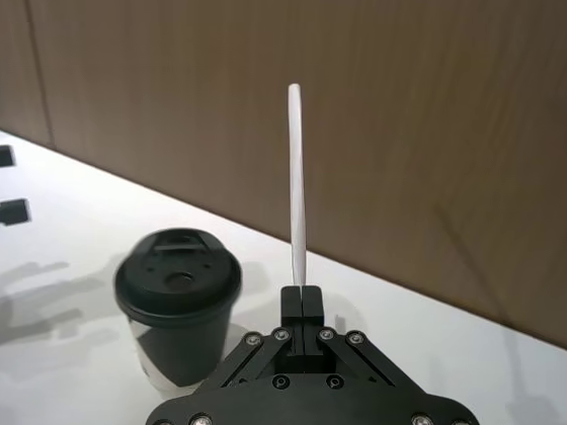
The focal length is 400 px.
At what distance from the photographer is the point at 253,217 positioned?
503mm

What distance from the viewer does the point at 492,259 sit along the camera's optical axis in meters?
0.402

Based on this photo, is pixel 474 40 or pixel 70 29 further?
pixel 70 29

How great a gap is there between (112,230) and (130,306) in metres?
0.231

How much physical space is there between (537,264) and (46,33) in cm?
63.1

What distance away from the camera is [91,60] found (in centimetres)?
49.2

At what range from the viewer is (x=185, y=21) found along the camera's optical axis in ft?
1.368

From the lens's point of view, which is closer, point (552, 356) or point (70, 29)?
point (552, 356)

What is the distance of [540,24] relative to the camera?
0.978 ft

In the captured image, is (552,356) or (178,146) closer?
(552,356)

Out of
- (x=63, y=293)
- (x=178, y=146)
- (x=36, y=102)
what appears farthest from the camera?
(x=36, y=102)

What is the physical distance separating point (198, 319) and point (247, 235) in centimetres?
23.2

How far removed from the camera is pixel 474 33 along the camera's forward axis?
1.044 ft

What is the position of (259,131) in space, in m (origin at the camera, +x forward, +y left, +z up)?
(0.443, 0.027, 0.091)

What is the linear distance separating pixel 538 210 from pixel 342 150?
18.8 cm

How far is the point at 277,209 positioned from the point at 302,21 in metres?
0.210

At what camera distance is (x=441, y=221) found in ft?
1.325

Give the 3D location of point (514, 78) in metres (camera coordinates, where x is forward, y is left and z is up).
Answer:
(0.321, -0.187, 0.109)

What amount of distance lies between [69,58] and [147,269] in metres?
0.388

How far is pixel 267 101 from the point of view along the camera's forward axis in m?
0.422

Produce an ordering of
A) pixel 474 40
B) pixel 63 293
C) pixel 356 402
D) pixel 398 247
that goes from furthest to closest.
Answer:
pixel 398 247 > pixel 63 293 > pixel 474 40 > pixel 356 402

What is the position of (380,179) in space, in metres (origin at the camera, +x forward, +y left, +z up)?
(0.411, -0.099, 0.034)

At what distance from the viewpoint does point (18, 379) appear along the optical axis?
291 mm
